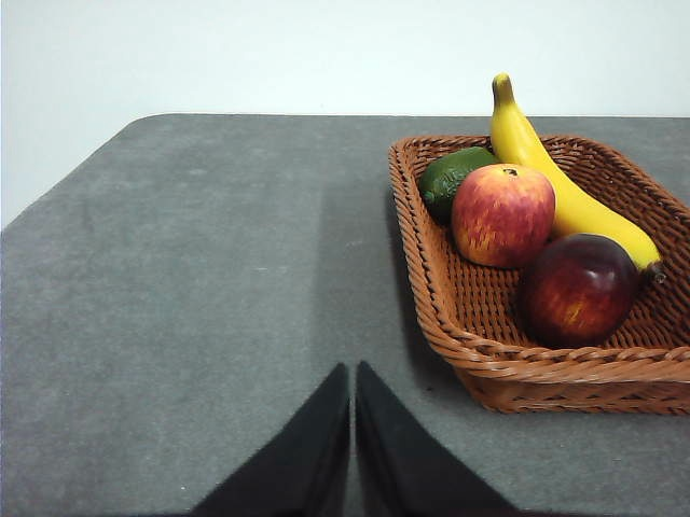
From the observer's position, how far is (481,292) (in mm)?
333

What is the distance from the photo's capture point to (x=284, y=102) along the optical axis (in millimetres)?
683

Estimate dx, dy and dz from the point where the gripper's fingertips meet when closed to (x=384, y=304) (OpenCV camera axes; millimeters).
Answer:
(20, 1, 212)

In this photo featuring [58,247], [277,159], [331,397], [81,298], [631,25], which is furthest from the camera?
[631,25]

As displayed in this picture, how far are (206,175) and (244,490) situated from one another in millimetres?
477

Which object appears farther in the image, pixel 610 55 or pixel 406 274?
pixel 610 55

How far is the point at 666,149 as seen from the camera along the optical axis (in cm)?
60.6

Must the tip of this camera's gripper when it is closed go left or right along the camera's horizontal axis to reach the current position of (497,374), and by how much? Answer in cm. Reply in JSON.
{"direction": "right", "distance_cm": 6.1}

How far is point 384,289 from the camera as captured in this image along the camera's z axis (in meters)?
0.350

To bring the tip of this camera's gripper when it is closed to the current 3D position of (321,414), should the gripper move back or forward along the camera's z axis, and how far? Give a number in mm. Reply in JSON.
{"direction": "back", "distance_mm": 29}

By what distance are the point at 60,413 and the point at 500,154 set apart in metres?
0.358

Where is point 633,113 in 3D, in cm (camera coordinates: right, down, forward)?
(41.0, -21.4, 72.0)

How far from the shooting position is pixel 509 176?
33.1cm

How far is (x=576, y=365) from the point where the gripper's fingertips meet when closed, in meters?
0.126

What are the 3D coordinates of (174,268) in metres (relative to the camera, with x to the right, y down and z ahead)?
(-0.133, 0.007, 0.364)

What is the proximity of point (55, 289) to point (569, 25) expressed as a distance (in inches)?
26.24

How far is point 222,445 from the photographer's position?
0.787ft

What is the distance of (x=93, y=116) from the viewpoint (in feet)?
2.231

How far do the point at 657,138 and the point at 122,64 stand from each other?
70.6 cm

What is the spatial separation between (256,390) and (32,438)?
0.108 metres

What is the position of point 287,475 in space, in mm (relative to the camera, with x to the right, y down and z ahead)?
(-10, 33, 75)

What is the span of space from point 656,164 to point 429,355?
43.6 cm

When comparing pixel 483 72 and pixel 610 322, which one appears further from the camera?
pixel 483 72

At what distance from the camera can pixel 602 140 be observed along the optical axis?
0.628m

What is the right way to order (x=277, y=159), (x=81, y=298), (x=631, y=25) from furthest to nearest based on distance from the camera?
(x=631, y=25) → (x=277, y=159) → (x=81, y=298)

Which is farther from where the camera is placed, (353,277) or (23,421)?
(353,277)

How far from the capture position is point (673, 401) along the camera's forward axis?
24.3 cm
